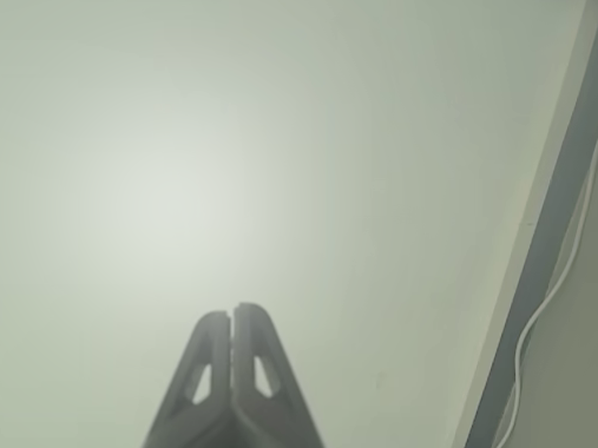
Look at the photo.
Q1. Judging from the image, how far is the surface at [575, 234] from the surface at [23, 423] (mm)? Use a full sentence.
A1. From the surface at [575, 234] to the surface at [23, 423] it is 787 millimeters.

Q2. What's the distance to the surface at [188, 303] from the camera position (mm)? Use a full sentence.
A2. The z-distance from the camera to the surface at [188, 303] is 732 millimeters.

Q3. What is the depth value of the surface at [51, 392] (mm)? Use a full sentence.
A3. From where the picture was taken, the surface at [51, 392] is about 737 millimeters away.

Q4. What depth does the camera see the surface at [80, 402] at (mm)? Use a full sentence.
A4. The z-distance from the camera to the surface at [80, 402] is 755 millimeters.

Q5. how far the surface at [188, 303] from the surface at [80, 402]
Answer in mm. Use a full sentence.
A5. The straight-line distance between the surface at [188, 303] and the surface at [80, 402] is 216 millimeters.

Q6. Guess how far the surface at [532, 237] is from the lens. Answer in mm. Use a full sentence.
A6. The camera is separated from the surface at [532, 237] by 806 millimeters.

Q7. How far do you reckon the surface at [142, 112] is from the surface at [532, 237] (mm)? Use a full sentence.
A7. From the surface at [142, 112] to the surface at [532, 237] it is 529 millimeters.

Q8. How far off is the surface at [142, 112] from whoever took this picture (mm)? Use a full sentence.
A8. The distance from the camera to the surface at [142, 112] is 632 millimeters.

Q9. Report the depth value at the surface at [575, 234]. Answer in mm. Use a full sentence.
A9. In camera coordinates, the surface at [575, 234] has a depth of 795 millimeters.

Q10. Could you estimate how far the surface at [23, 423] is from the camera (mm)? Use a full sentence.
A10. The range from the camera to the surface at [23, 423] is 747 millimeters.

